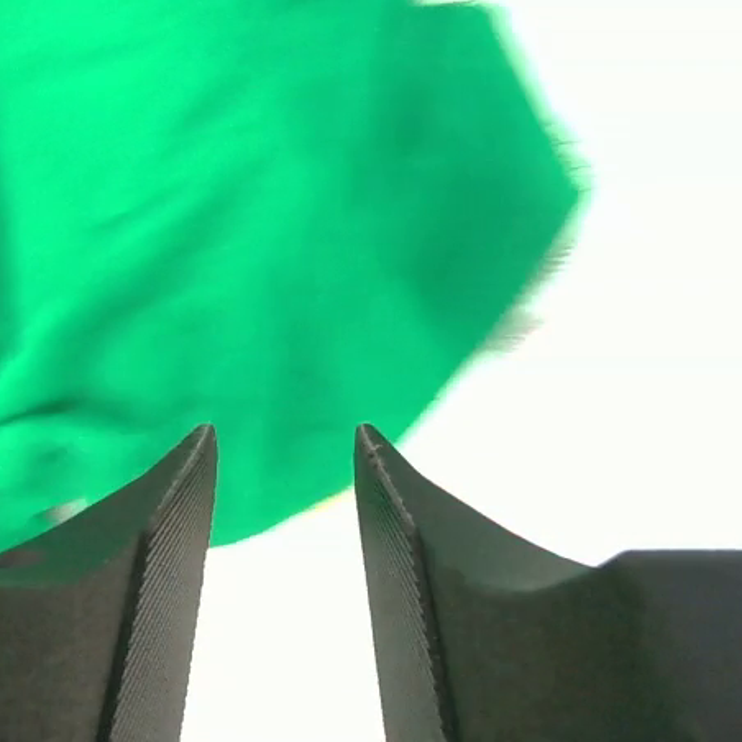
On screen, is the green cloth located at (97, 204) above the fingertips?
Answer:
Yes.
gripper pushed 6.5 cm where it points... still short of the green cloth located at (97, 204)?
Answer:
Yes.
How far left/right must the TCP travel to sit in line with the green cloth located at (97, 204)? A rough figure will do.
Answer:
8 cm to the left to line up with the green cloth located at (97, 204).
